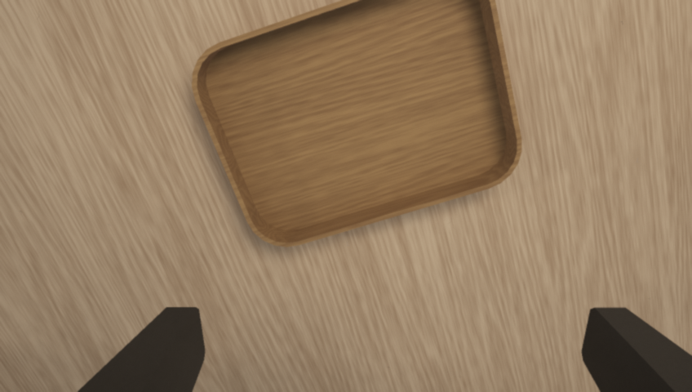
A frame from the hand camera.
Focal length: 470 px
- The tray located at [360, 113] — depth? No need to be exact.
- about 10 inches
- closer one? point [61, 347] / point [18, 152]
- point [18, 152]
- Depth to point [77, 185], please. No need to be exact.
- about 11 inches
